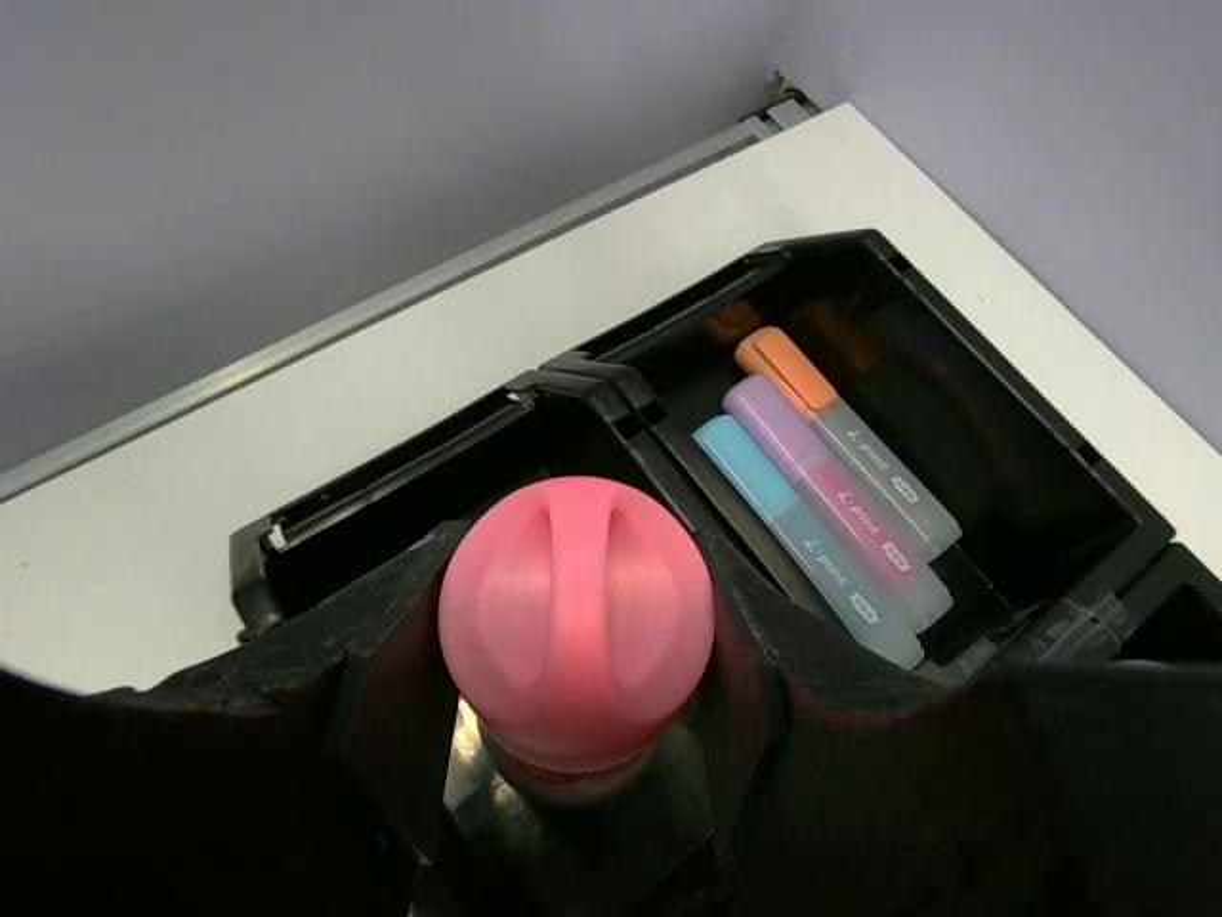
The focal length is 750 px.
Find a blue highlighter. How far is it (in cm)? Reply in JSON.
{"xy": [871, 616], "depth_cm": 27.1}
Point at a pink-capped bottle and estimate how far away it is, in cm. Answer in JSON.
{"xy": [575, 616], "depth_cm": 9.7}
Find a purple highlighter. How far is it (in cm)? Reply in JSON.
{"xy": [753, 402], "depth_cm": 30.1}
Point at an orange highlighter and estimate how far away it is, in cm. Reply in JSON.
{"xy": [770, 354], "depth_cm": 31.5}
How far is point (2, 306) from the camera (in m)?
0.260
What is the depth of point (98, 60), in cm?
22.1
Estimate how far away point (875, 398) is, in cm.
30.7
